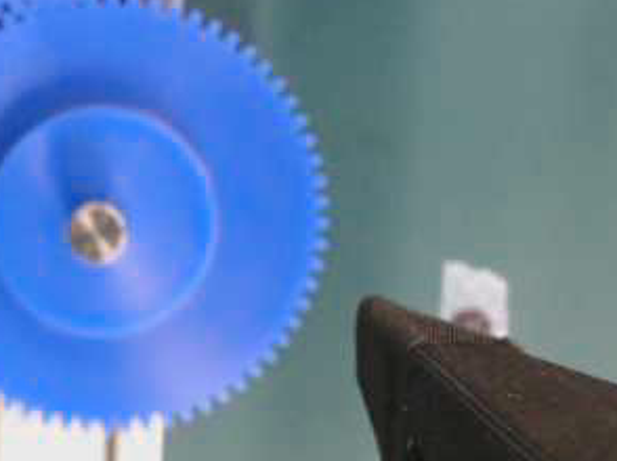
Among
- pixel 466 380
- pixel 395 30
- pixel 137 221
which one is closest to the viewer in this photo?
pixel 466 380

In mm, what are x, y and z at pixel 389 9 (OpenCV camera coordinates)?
(21, -59, 361)

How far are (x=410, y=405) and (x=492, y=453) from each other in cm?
2.6

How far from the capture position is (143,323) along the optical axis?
0.986ft

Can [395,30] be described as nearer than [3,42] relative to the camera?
No

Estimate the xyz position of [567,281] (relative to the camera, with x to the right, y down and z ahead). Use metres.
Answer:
(0.071, 0.014, 0.376)

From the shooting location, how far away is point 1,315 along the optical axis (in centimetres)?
30.5

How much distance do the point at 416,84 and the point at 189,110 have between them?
0.08 meters

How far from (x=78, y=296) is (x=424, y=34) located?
4.92 inches

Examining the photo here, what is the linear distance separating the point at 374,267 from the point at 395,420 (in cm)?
22.4

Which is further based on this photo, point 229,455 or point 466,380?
point 229,455

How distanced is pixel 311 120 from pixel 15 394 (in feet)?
0.36

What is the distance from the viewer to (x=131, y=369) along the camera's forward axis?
1.016 ft

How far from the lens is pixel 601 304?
37.7 centimetres

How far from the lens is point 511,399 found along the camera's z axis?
12.0 cm

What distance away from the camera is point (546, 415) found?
11.6 cm

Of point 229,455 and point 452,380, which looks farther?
point 229,455

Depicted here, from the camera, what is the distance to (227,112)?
306mm

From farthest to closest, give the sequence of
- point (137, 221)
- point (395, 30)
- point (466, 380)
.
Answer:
1. point (395, 30)
2. point (137, 221)
3. point (466, 380)

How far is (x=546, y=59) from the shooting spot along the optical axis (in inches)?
14.43

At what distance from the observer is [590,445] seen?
0.11 m

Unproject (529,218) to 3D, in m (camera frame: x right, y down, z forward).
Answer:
(0.060, -0.003, 0.372)

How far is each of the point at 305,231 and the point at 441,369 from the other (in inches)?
7.15
